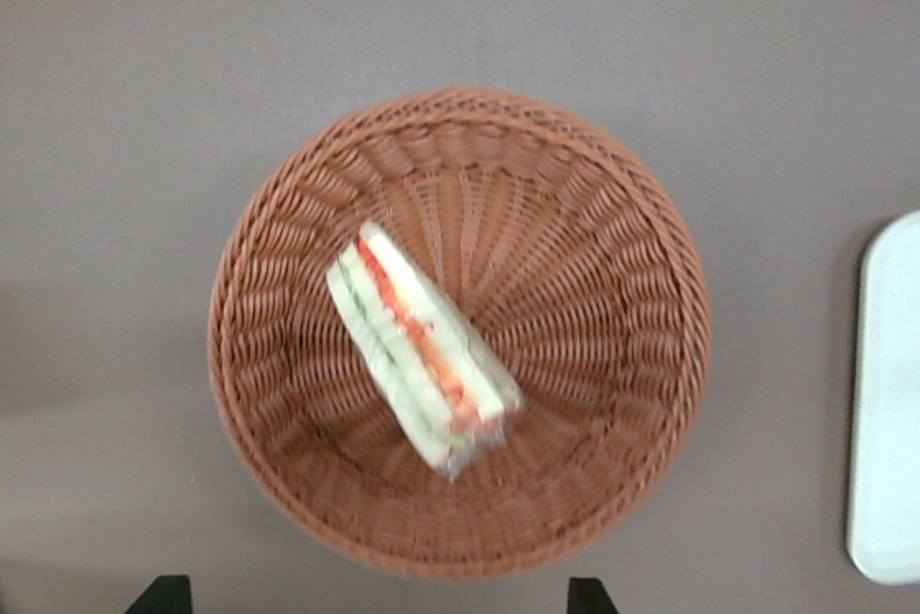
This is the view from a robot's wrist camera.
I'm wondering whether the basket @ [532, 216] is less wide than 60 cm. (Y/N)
Y.
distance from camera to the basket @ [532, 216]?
I'd estimate 39.0 cm.
